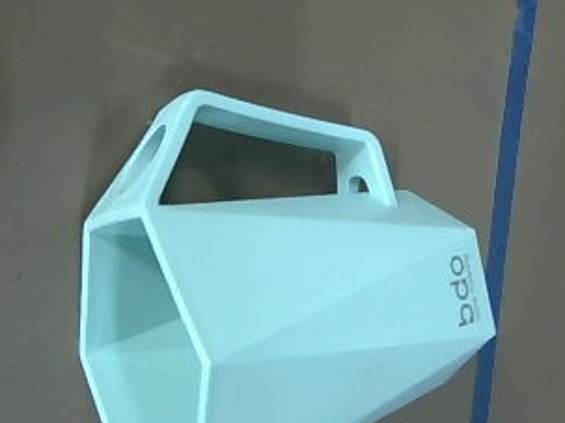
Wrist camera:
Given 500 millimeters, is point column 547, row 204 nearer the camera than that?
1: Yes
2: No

1: Yes

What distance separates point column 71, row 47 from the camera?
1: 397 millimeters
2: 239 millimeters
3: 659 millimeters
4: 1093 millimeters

2: 239 millimeters

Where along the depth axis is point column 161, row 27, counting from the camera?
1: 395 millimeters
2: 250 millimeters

2: 250 millimeters

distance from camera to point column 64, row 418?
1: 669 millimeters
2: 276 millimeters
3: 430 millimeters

2: 276 millimeters

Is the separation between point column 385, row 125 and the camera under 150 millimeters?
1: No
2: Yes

1: No

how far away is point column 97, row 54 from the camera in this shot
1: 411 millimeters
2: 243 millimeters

2: 243 millimeters

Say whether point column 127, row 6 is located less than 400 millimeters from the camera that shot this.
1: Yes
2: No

1: Yes

